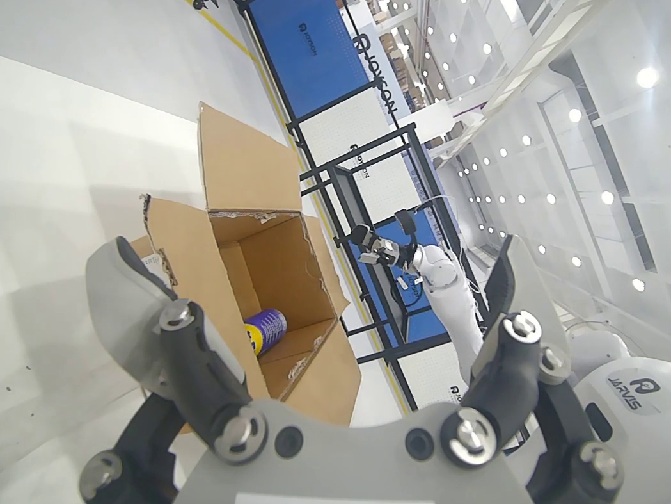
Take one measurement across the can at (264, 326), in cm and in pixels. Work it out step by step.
True size ~ 6.4 cm
Opposite edges: (258, 312), (274, 345)
Size in pixels = sqrt((274 - 258)**2 + (345 - 312)**2) = 37 px
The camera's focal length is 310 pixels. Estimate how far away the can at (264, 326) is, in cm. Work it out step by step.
Distance = focal length * true size / size in pixels = 310 * 6.4 / 37 = 53.6 cm
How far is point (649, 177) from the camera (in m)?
3.991
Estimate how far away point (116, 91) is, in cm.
130.5
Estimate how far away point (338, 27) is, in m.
3.255
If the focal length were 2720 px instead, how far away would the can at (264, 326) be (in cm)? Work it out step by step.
Distance = focal length * true size / size in pixels = 2720 * 6.4 / 37 = 470.5 cm
